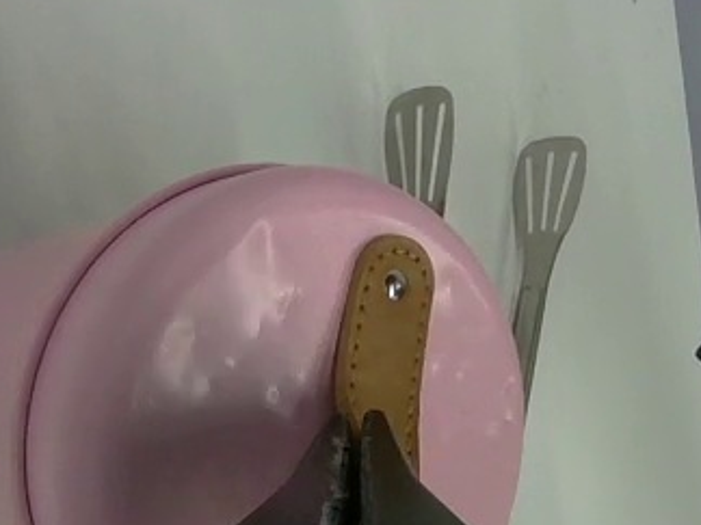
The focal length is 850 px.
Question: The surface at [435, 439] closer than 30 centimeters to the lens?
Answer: yes

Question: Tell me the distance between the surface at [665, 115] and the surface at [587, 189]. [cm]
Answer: 12.3 centimeters

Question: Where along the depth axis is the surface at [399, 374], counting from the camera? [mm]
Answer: 157 millimeters

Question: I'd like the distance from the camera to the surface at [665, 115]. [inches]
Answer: 24.1 inches

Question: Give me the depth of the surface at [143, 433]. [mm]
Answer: 135 millimeters

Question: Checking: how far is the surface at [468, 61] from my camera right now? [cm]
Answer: 46.4 centimeters

